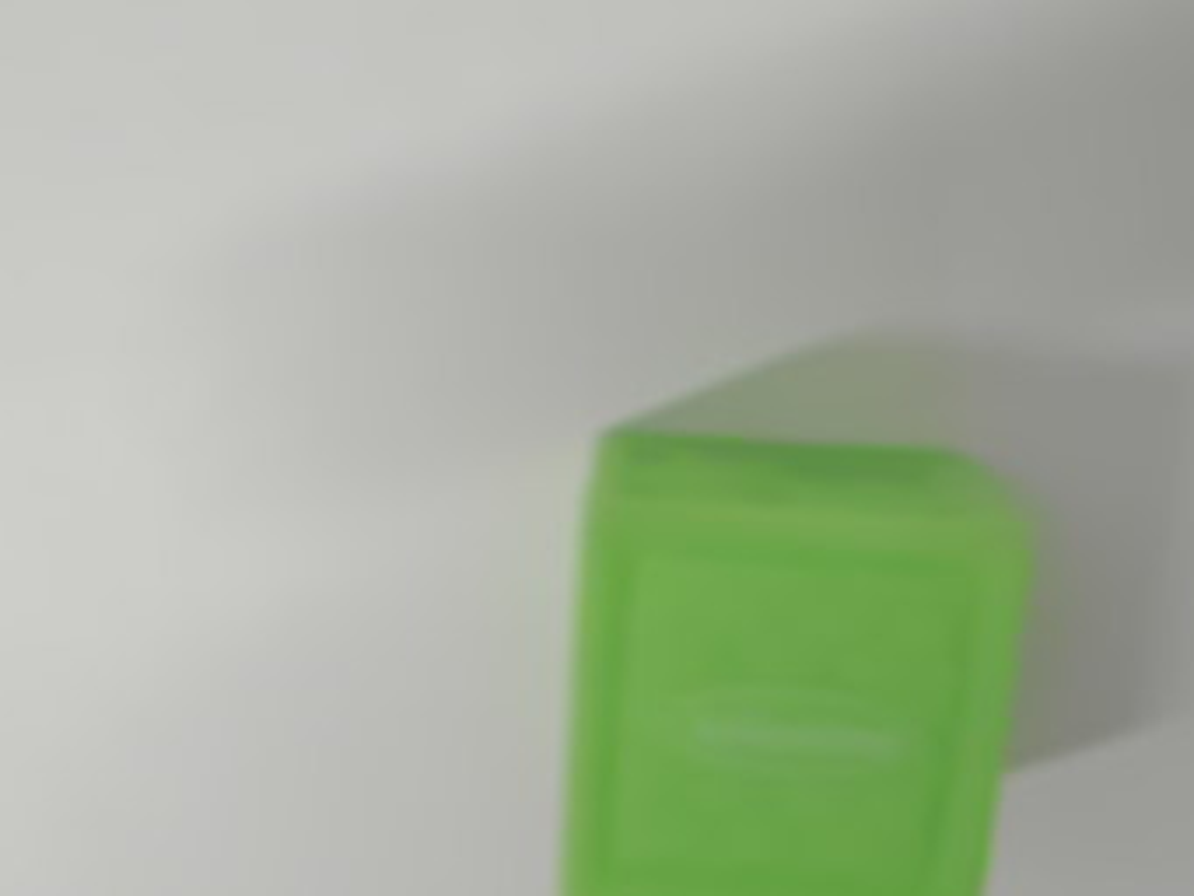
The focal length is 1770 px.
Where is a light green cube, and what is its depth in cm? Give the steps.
Location: (796, 638)
Edges: (579, 672), (1009, 699)
Size in the image = √((1009 - 579)² + (699 - 672)²) = 431 px
Actual size ≈ 5.1 cm
Depth = focal length × actual size / size in the image = 1770 × 5.1 / 431 = 20.9 cm
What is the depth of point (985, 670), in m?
0.209
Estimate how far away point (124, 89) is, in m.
0.241
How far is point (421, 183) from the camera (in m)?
0.245
